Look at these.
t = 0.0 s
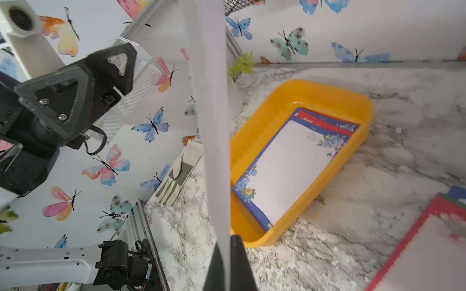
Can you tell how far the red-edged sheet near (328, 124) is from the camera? 17.0 in
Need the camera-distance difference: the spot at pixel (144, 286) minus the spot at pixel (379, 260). 8.3 in
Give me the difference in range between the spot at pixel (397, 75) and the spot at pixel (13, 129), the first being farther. 7.1 in
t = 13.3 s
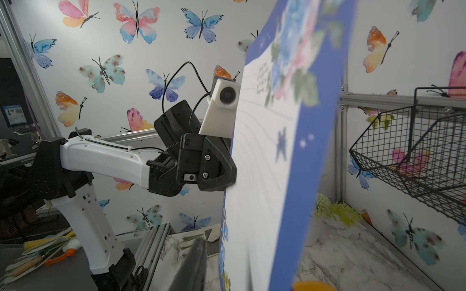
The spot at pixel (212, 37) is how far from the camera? 25.3 in
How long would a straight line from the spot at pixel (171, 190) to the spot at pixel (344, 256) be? 21.0 in
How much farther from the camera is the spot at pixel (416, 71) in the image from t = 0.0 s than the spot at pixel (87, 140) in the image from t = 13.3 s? 2.2 in
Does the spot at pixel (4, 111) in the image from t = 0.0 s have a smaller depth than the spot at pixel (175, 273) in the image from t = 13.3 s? yes
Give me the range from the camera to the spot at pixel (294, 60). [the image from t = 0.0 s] 24.4 in
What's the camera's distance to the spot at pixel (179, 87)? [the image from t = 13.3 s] 26.6 in
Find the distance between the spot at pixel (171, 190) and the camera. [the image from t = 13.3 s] 12.2 in
